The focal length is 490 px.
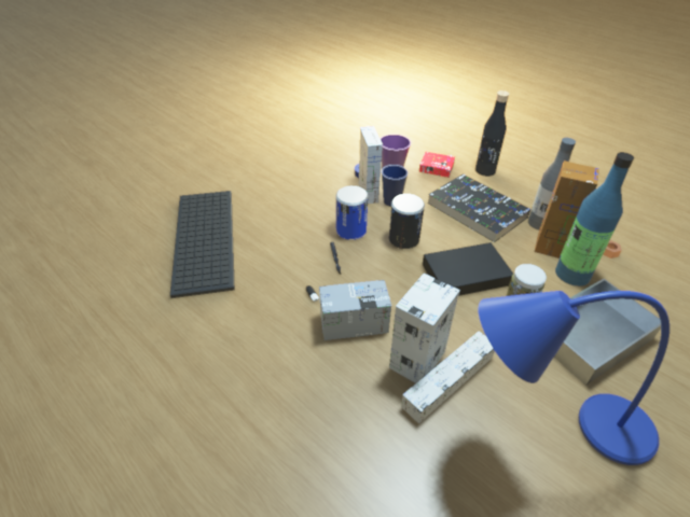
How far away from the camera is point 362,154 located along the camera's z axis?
122.5cm

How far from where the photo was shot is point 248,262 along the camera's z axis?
1.102 metres

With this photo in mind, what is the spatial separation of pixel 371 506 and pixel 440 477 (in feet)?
0.380

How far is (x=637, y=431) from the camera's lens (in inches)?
30.75

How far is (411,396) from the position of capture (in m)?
0.804

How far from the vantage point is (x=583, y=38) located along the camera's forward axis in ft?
7.289

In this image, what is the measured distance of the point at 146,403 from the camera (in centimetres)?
84.2

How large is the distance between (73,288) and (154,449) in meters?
0.446

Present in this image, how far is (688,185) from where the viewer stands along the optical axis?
1.336 metres

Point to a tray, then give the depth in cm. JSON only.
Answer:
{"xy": [605, 334], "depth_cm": 94.7}

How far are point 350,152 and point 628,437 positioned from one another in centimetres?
101.5

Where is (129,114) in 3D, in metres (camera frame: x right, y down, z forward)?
(-0.709, -0.476, 1.625)

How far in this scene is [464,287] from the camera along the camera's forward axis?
1.009 m

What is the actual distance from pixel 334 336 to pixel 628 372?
54.9 cm

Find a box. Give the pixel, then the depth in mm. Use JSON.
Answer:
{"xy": [370, 163], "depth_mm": 1183}

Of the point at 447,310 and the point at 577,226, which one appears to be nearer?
the point at 447,310

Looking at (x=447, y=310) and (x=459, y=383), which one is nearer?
(x=447, y=310)

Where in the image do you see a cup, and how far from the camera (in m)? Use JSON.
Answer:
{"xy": [392, 184], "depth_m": 1.201}

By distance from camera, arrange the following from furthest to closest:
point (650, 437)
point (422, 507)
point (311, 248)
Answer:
point (311, 248)
point (650, 437)
point (422, 507)

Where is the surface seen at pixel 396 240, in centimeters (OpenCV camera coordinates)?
(11.9, -4.1, 112.3)
